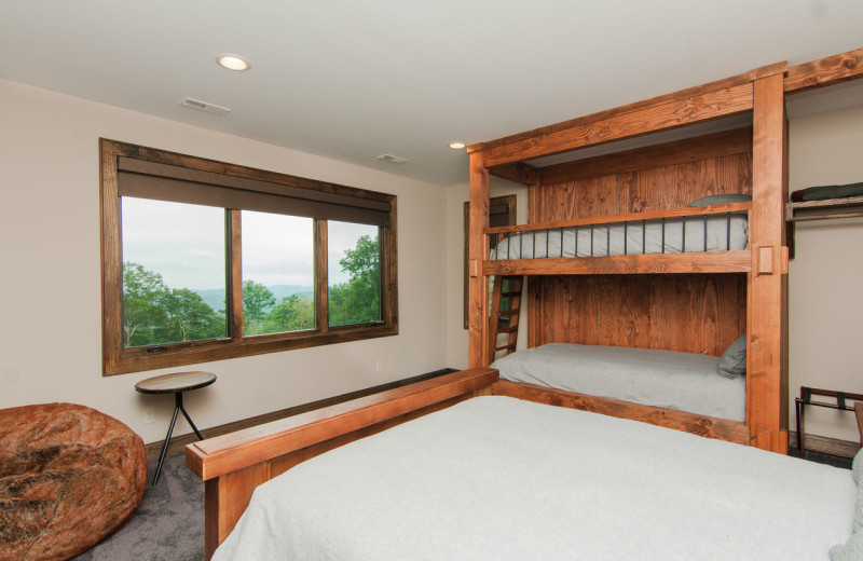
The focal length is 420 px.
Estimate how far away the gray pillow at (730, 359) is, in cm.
256.1
